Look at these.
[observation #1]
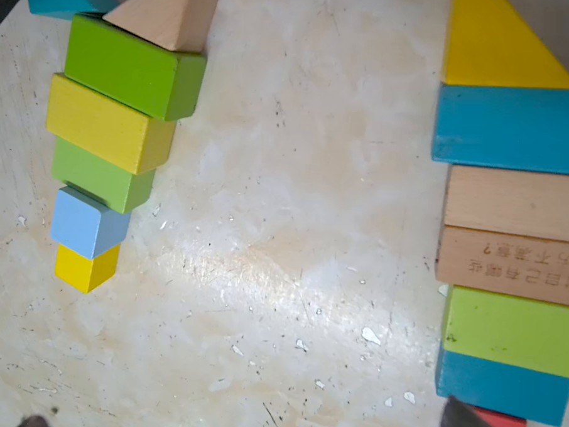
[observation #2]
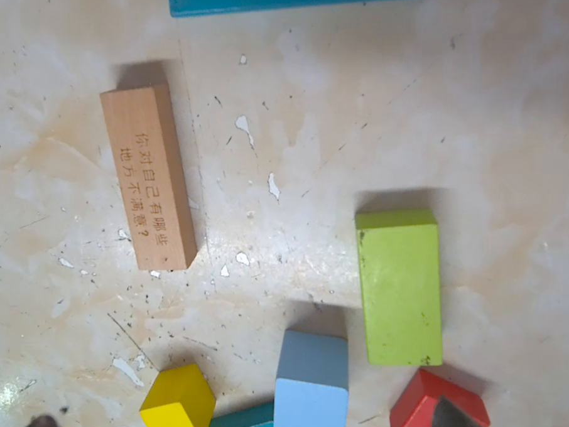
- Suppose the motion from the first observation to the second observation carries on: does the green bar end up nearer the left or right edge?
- Right
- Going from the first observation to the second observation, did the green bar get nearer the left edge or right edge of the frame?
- Right edge
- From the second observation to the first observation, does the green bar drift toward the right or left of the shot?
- Left
